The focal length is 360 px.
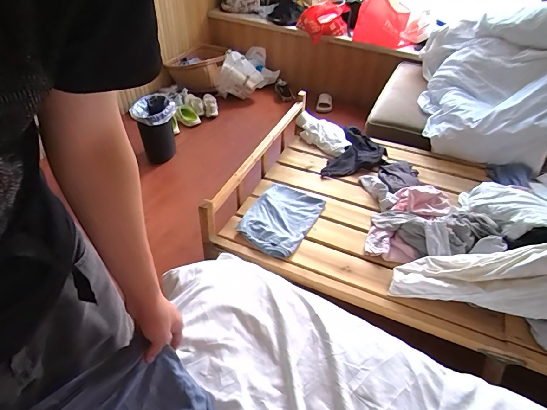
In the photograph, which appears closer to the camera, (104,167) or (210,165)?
(104,167)

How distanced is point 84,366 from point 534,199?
5.214 feet

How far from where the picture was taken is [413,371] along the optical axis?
0.750 m

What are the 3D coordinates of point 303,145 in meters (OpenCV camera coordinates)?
(0.147, -0.290, 1.742)

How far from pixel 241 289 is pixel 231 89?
89.04 inches

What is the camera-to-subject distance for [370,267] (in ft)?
3.981

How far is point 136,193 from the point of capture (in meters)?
0.447

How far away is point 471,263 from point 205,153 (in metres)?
1.747

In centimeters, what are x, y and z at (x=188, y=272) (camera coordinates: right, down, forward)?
(-23.5, 18.8, 98.0)

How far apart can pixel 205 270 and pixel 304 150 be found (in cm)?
95.2

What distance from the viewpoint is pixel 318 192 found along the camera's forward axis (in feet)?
5.042

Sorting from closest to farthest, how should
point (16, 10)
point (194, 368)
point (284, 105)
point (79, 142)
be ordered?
point (16, 10) → point (79, 142) → point (194, 368) → point (284, 105)

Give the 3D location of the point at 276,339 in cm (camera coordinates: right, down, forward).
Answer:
(0.6, 29.3, 77.5)

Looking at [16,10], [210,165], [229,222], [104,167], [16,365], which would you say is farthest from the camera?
[210,165]

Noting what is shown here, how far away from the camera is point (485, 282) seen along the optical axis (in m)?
1.074

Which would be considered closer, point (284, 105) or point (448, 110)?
point (448, 110)

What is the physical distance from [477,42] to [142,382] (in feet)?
7.964

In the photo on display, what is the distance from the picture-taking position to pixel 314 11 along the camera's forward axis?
8.523ft

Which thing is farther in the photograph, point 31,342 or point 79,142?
point 31,342

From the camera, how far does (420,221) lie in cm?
126.3

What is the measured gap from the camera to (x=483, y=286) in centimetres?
107.4

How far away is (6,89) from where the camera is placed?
24.4 centimetres

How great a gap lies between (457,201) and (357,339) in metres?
0.985
